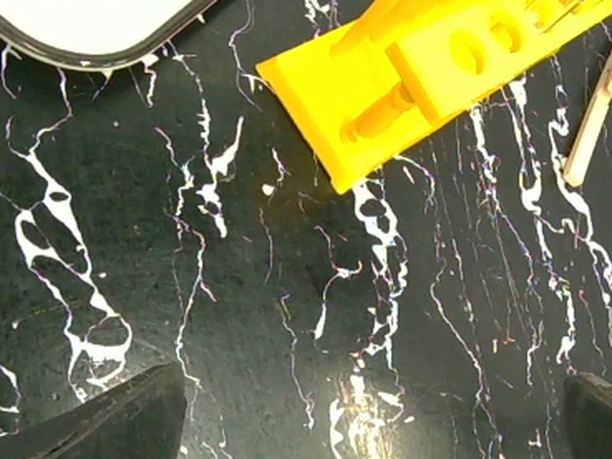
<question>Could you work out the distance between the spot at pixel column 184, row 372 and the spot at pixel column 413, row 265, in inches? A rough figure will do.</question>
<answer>about 6 inches</answer>
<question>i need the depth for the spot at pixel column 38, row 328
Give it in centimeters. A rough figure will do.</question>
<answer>about 27 centimeters</answer>
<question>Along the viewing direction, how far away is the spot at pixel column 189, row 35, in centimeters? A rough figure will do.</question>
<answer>about 34 centimeters</answer>
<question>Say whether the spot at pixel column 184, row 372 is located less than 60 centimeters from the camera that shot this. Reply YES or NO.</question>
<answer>YES</answer>
